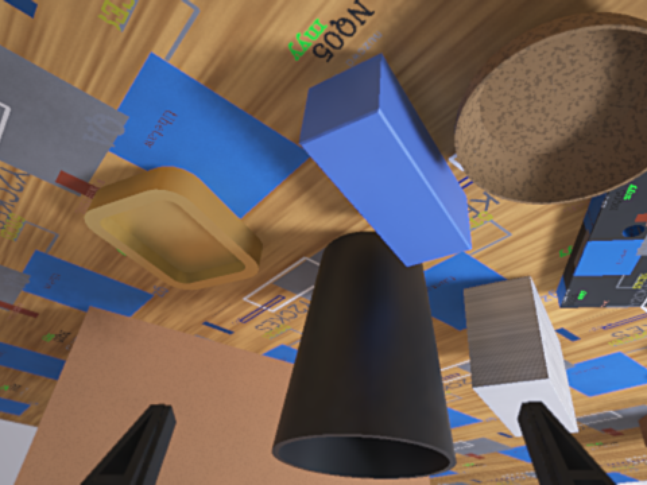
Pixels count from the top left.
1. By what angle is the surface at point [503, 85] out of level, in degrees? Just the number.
0
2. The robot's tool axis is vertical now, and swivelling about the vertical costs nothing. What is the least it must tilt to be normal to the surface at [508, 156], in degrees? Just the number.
43
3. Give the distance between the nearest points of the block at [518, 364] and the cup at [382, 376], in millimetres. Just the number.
28
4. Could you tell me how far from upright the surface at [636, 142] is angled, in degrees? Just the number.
29
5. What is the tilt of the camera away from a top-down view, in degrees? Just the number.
54
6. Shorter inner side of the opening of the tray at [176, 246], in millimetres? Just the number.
52
